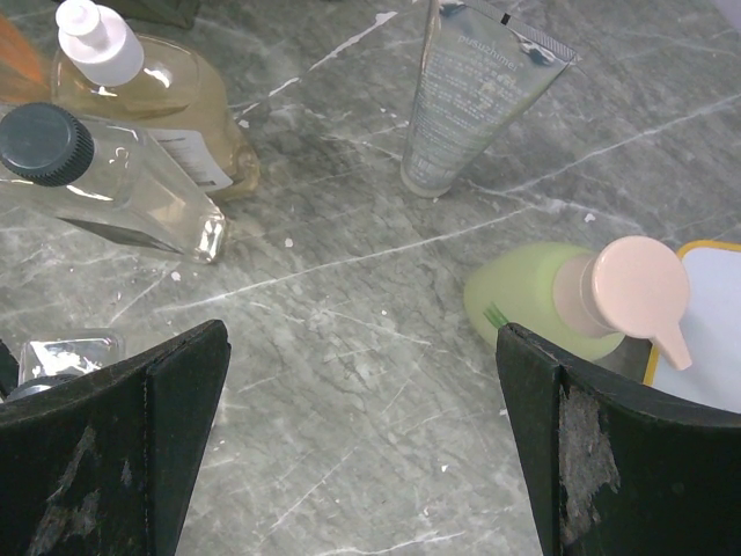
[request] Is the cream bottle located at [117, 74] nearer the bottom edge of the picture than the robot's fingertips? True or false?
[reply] False
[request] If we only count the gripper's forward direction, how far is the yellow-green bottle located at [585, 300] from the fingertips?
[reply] Approx. 49 millimeters
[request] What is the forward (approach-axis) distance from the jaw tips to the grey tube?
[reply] Approx. 151 millimeters
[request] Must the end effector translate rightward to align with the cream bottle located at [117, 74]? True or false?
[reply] False
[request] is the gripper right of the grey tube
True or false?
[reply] False
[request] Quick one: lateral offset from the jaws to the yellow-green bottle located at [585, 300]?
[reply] Right by 103 millimeters
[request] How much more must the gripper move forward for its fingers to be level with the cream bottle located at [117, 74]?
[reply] Approx. 130 millimeters
